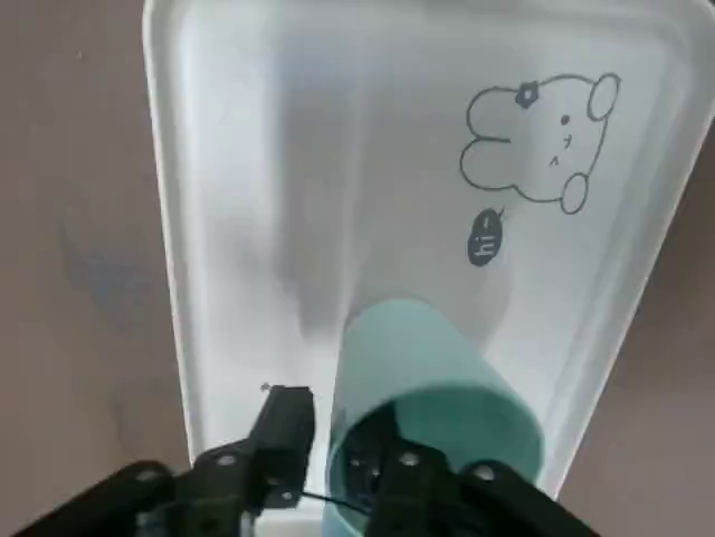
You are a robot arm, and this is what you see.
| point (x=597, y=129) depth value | 7.2 inches |
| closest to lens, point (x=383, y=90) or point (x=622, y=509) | point (x=383, y=90) |
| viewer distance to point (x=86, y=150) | 6.7 inches |
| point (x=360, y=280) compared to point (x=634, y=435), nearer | point (x=360, y=280) |
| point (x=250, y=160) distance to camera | 6.9 inches |
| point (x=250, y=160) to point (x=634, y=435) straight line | 10.9 inches |
